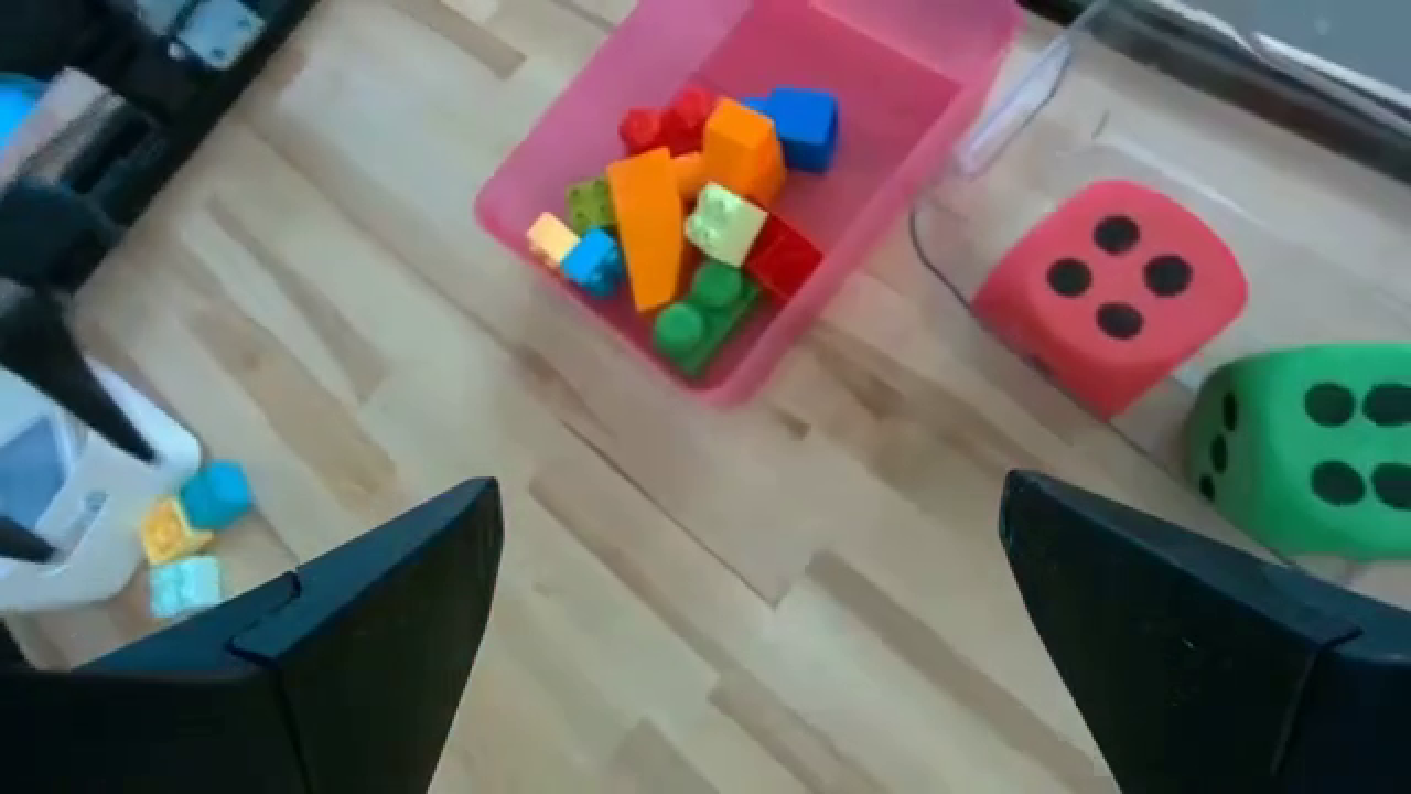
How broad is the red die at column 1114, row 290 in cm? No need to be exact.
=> 9
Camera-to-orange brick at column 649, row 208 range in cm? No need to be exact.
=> 41
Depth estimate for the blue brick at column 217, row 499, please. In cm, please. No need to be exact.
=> 45
